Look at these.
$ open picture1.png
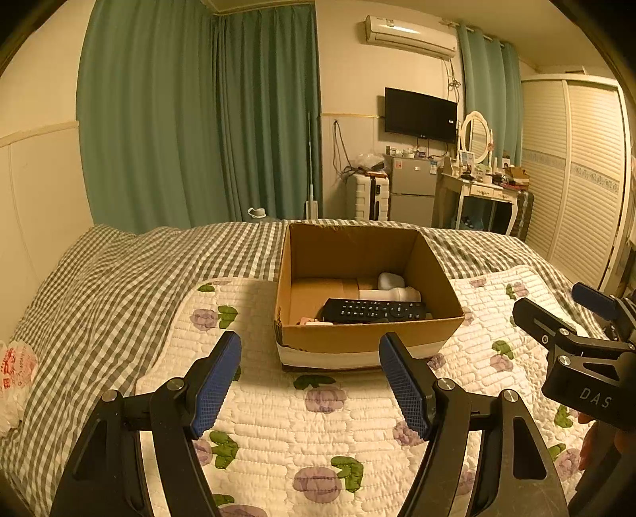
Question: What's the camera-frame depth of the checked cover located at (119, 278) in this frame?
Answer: 14.6 in

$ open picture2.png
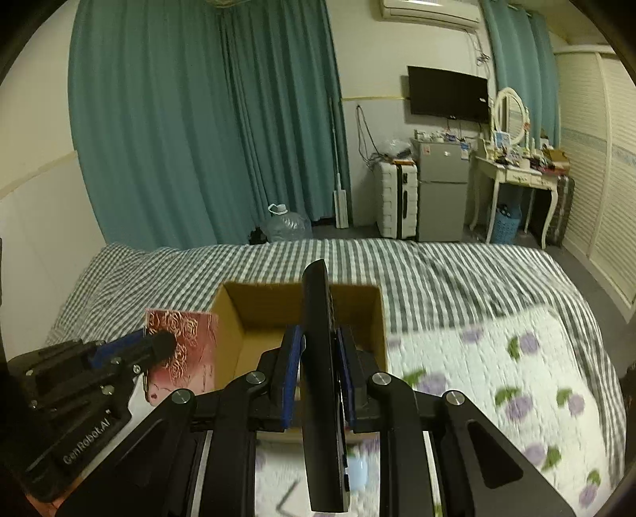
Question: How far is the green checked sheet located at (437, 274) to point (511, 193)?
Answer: 79.9 in

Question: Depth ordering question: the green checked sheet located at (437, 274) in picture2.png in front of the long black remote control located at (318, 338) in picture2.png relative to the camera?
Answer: No

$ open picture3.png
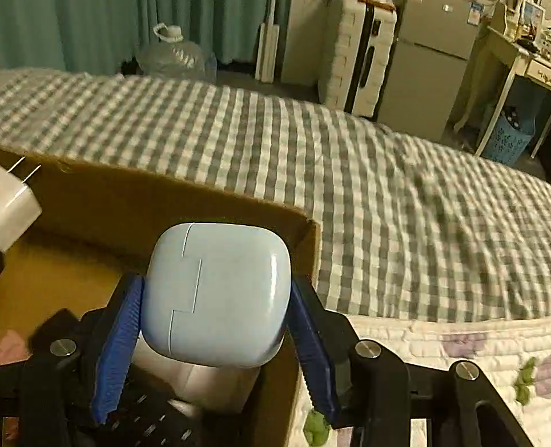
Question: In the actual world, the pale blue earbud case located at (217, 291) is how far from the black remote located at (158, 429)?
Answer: 4.4 in

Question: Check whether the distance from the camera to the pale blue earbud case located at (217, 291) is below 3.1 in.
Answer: No

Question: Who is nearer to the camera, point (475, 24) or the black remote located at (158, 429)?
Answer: The black remote located at (158, 429)

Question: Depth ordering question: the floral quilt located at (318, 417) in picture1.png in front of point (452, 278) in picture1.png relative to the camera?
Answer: Yes

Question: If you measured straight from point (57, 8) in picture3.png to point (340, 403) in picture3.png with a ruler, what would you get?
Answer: 62.7 in

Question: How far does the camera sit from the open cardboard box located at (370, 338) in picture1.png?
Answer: 9.4 in

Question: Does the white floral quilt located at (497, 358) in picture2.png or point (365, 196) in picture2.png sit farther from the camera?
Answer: Point (365, 196) in picture2.png

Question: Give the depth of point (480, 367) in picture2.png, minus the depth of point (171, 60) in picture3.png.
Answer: -40.3 in

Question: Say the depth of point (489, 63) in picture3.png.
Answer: 60.3 in

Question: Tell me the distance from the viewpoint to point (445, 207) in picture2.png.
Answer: 65.0 in

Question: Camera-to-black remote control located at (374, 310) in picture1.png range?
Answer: 12.9 in

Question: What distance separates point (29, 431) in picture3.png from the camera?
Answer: 1.8 in

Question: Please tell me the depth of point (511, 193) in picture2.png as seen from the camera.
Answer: 64.3 in

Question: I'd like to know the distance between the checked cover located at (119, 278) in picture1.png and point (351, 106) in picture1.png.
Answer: 84.8 in

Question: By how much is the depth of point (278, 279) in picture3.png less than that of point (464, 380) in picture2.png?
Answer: 6.7 in

